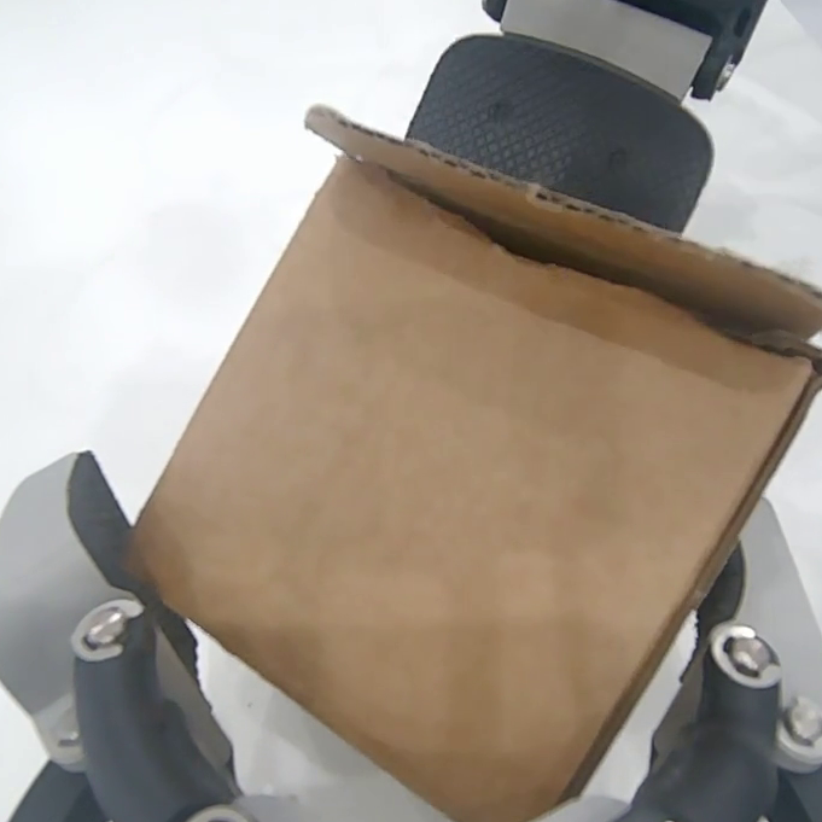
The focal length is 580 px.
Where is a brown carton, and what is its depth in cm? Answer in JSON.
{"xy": [474, 500], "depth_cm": 8.9}
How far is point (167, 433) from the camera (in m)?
0.20
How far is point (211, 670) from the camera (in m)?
0.16
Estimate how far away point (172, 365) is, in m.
0.21
